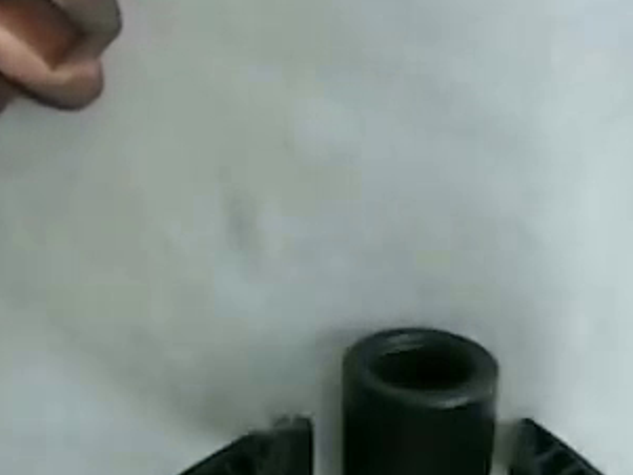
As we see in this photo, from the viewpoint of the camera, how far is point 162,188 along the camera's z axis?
114 millimetres

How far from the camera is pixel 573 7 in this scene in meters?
0.100

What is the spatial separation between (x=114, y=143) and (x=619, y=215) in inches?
2.31

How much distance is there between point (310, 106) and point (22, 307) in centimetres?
4.5

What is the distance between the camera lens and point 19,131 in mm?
113

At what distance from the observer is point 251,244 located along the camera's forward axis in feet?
0.380

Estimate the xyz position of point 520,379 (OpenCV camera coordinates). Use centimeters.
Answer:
(2.6, 1.8, 11.7)

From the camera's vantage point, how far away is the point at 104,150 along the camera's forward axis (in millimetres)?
113

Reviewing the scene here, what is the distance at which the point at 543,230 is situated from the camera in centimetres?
10.8

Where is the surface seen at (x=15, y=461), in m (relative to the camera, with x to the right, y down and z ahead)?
(-0.040, 0.030, 0.128)

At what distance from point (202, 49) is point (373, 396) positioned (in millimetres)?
44

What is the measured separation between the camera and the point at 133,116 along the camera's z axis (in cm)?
11.1

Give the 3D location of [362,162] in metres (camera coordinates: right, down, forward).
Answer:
(0.005, -0.009, 0.110)

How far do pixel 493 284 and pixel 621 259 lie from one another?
0.015 metres

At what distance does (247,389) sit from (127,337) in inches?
0.66

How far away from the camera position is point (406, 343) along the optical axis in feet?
0.382

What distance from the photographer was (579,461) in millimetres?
116

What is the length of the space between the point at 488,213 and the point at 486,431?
0.027 meters
